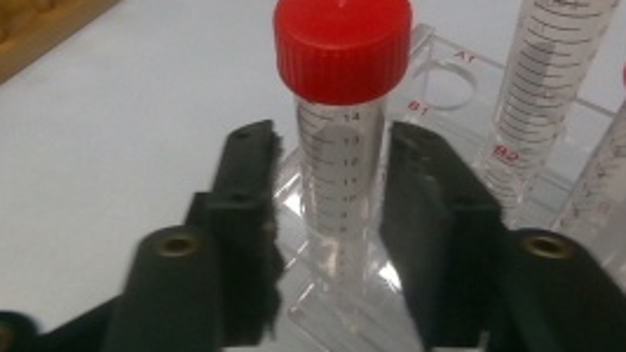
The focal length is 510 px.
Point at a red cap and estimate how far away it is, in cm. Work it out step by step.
Position in the image: (341, 12)
Endpoints: (275, 37), (409, 37)
Span in the image = 409 - 275 = 134 px
Actual span ≈ 1.9 cm
Distance from the camera = focal length · actual span / span in the image = 510 · 1.9 / 134 = 7.2 cm
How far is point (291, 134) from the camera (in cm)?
22.4
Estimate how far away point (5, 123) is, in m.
0.245
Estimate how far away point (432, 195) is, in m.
0.076
